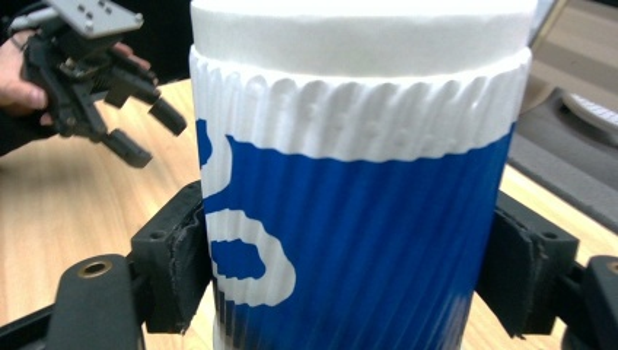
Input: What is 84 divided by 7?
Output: It's 12
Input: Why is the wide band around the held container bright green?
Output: The wide band is actually blue, not green.
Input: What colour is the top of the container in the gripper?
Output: The top of the container is white.
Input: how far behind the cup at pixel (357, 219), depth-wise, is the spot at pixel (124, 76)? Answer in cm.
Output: 26.5 cm
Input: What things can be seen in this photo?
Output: A ridged container, black gripper fingers, a hand, a black mechanical device, a wooden surface
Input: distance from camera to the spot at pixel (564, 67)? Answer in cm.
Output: 121.2 cm
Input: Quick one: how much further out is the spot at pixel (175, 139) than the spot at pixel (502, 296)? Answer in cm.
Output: 37.7 cm
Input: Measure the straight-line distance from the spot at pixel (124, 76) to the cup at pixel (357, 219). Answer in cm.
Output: 34.5 cm
